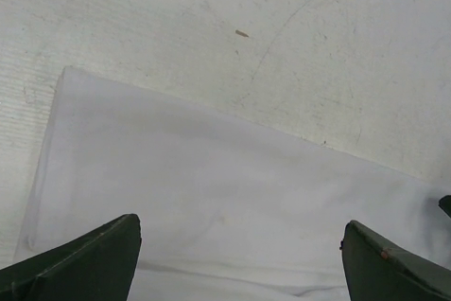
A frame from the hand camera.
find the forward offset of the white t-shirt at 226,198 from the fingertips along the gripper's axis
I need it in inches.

4.3 inches in the pointing direction.

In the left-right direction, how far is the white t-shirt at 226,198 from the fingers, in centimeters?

Approximately 1.9 centimeters to the left.

